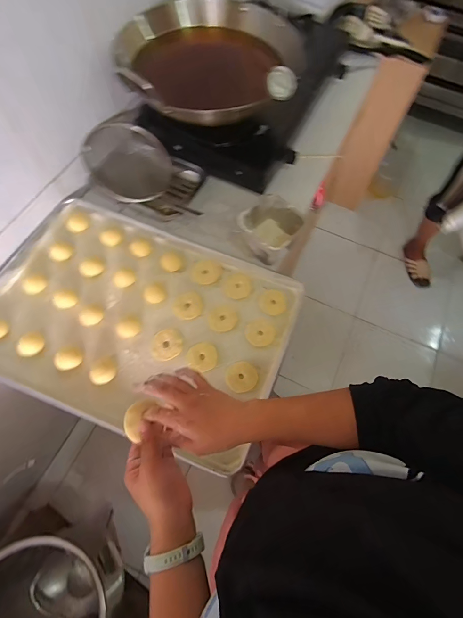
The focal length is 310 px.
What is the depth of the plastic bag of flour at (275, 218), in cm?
72.9
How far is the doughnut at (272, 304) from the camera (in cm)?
69.0
